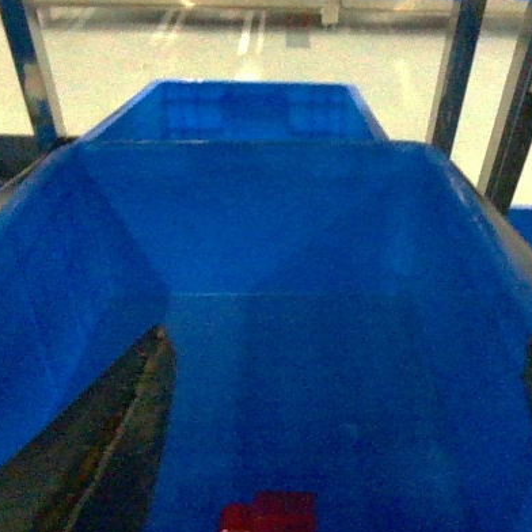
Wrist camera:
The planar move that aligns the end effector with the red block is 2.3 cm left and 22.5 cm down.
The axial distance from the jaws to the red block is 10.8 cm.
